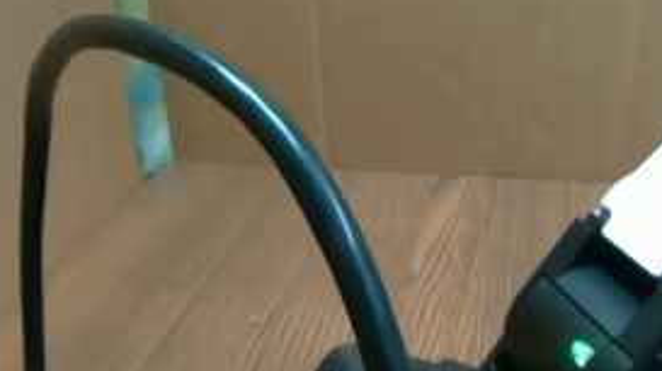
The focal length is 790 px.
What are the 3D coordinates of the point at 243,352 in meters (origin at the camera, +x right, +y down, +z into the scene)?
(-0.075, 0.148, 0.702)

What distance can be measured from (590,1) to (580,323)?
28.12 inches

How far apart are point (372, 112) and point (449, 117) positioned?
3.95 inches

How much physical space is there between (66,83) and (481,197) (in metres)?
0.489

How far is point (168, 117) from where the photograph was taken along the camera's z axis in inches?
43.49

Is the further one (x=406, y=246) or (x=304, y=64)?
(x=304, y=64)

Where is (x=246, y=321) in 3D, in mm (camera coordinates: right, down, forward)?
(-77, 128, 747)

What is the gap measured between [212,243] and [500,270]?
31.9cm

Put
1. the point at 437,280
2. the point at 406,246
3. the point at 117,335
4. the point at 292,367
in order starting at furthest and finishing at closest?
the point at 406,246
the point at 437,280
the point at 117,335
the point at 292,367

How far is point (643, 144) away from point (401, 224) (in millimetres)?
325

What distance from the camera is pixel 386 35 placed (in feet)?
3.196

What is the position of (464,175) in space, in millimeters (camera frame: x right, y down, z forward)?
(177, -12, 1026)

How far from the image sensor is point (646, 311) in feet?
0.813

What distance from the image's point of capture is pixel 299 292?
786 mm

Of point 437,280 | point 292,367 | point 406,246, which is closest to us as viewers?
point 292,367

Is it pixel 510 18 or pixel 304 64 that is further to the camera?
pixel 304 64

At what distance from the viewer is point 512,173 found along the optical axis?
1009 mm

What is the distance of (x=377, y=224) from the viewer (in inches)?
35.87

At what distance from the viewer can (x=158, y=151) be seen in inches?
43.41

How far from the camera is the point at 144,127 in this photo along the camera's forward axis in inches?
42.27

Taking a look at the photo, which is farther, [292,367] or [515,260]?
[515,260]

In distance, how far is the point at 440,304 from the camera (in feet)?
2.469

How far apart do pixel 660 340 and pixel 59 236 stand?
2.455ft
